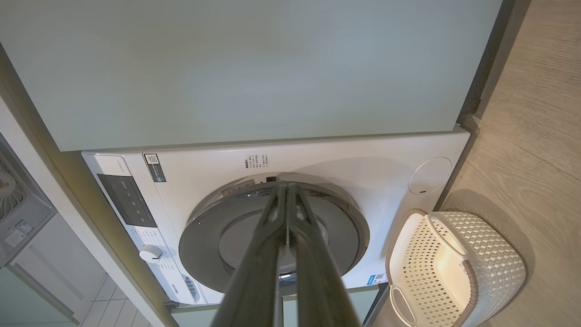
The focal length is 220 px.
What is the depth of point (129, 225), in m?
0.493
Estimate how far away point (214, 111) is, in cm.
37.0
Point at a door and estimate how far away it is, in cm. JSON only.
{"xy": [204, 235], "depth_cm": 50.6}
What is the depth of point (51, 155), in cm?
38.0
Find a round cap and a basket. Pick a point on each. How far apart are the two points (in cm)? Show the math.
Round cap: at (430, 175), depth ~ 51.4 cm
Basket: at (495, 263), depth ~ 36.8 cm
Gap across the image ~ 14.8 cm
Depth gap = 51.4 - 36.8 = 14.6 cm
Distance = sqrt(gap across the image**2 + depth gap**2) = sqrt(14.8**2 + 14.6**2) = 20.8 cm
